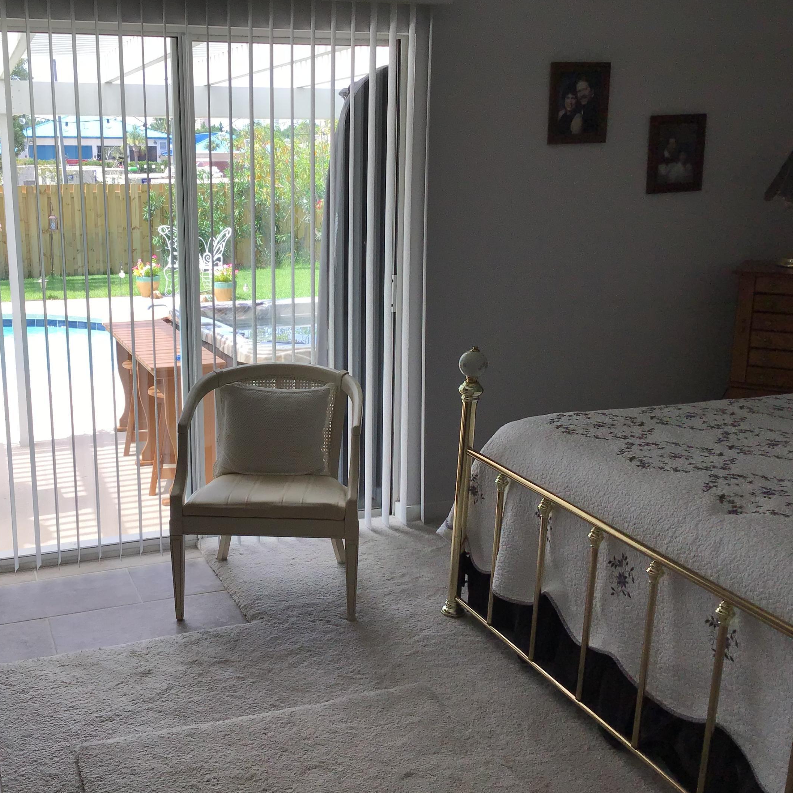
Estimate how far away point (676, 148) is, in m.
4.218
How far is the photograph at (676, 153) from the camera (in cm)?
422.9
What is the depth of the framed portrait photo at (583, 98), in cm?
402.6
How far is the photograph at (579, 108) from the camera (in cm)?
402.6
